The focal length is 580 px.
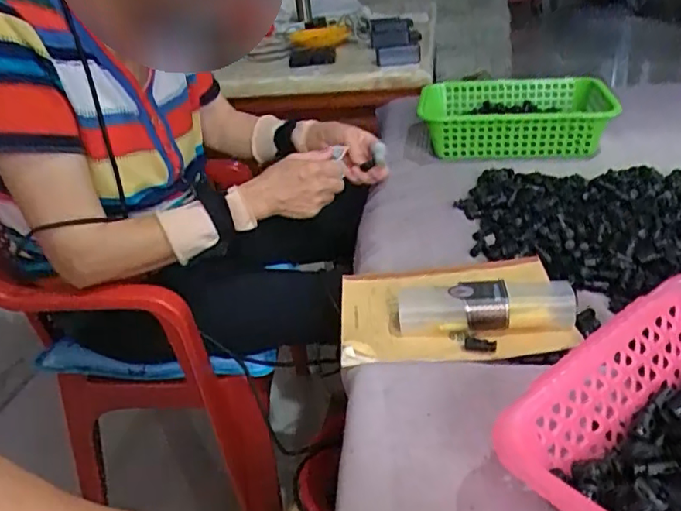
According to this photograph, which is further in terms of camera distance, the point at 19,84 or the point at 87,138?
the point at 87,138

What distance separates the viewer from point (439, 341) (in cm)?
51.3

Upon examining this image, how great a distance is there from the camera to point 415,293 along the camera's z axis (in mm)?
552

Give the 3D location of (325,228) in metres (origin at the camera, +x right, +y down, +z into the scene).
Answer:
(-0.022, -0.039, 0.842)

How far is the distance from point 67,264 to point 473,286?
1.538 feet

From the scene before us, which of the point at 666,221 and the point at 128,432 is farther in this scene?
the point at 128,432

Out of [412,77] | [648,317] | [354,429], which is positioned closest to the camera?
[648,317]

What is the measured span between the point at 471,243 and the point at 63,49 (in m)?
0.55

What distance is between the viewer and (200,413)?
0.83m

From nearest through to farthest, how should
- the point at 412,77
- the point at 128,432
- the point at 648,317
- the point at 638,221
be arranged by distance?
1. the point at 648,317
2. the point at 638,221
3. the point at 128,432
4. the point at 412,77

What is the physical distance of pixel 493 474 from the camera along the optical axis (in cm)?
37.9

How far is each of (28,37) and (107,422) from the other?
533 millimetres

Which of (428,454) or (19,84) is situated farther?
(19,84)

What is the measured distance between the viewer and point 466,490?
1.213 feet

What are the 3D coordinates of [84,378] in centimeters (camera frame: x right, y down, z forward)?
(-37.1, 17.8, 84.8)

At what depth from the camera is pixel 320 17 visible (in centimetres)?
195.1

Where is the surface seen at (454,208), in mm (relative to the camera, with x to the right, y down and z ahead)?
(149, -61, 749)

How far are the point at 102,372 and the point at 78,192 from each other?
28.7 centimetres

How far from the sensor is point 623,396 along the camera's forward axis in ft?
1.23

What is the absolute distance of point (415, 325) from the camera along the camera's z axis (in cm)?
52.4

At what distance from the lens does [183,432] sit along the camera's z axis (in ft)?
2.77

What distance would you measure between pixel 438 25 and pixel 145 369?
2.22 meters

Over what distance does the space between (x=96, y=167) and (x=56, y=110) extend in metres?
0.08
